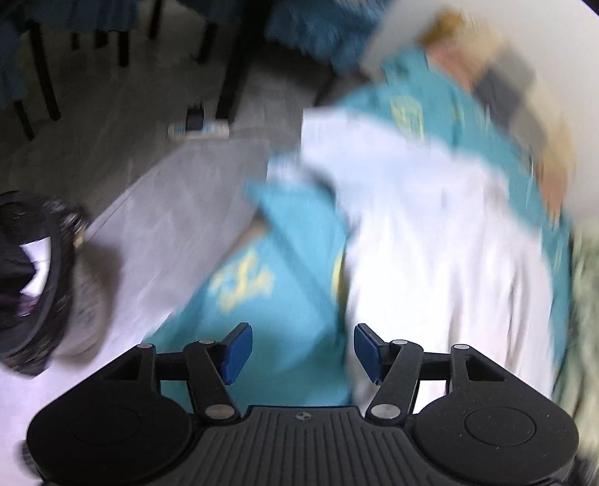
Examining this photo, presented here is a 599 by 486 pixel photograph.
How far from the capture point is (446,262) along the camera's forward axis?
0.29 m

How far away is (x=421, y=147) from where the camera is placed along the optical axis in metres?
0.34

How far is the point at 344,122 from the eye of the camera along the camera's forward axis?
337 mm

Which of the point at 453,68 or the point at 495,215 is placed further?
the point at 453,68

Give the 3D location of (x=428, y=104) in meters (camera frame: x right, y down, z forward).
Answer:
(0.241, -0.267, 0.449)

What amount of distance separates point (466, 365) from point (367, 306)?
0.486ft

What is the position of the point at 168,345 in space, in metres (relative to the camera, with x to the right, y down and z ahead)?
(-0.112, 0.086, 0.211)

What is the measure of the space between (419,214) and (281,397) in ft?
0.77

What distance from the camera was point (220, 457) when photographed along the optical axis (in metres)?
0.04

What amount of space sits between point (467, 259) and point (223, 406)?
0.34 meters

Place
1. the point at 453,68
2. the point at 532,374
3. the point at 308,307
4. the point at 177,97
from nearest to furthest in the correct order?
the point at 308,307 → the point at 532,374 → the point at 453,68 → the point at 177,97

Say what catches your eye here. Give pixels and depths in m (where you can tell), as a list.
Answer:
- shirt (434, 233): 0.295 m
- black bin (32, 278)

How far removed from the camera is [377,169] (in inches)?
11.71

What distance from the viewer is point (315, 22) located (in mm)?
636

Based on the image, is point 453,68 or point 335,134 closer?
point 335,134

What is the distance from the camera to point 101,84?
668 mm

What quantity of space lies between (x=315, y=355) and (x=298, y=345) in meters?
0.02

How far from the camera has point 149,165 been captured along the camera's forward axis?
0.64m
